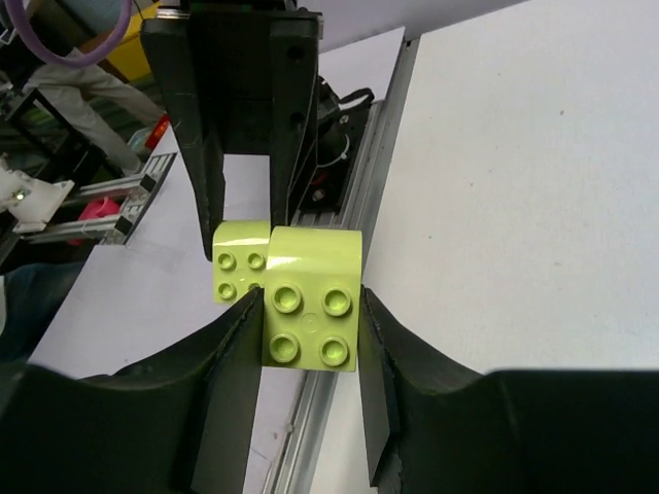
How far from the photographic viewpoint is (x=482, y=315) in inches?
15.12

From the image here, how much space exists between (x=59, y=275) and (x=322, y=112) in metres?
0.97

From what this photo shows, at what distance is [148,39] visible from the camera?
0.18 m

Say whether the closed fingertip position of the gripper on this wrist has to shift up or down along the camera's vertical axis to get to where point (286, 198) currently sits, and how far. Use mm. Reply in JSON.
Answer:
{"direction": "up", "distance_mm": 47}

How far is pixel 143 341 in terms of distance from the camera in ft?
2.00

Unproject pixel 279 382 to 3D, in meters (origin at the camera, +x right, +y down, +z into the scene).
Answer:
(-0.056, 0.145, 0.452)

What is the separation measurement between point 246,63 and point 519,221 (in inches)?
12.75

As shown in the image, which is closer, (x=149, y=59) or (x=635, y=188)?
(x=149, y=59)

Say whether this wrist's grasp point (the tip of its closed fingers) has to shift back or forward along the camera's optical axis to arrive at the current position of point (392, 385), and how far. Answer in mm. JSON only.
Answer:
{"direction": "back", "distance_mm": 78}

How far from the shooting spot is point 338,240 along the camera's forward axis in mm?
140

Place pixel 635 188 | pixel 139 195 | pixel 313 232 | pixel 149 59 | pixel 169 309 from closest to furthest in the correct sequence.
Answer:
pixel 313 232 < pixel 149 59 < pixel 635 188 < pixel 169 309 < pixel 139 195

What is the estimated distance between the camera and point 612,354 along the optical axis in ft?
1.04

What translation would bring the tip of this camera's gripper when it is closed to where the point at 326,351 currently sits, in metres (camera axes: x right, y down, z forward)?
(0.005, 0.016, -0.017)

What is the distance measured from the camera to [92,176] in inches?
82.66

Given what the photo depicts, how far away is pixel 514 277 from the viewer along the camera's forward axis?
1.273 ft

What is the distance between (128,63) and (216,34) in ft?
12.94

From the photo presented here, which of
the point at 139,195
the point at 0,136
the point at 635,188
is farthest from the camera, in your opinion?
the point at 0,136

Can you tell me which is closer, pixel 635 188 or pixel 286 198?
pixel 286 198

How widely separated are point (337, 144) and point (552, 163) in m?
0.27

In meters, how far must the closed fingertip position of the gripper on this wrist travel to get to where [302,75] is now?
0.11

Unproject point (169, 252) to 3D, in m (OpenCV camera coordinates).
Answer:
(-0.281, -0.001, 0.705)

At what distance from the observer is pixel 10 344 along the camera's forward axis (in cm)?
100.5

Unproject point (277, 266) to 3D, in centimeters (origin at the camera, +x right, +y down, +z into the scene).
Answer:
(-1.7, 0.4, 13.4)

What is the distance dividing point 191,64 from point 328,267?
0.421 feet

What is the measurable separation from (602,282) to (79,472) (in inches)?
15.91

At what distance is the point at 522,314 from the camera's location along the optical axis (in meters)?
0.37

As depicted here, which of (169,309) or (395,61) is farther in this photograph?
(395,61)
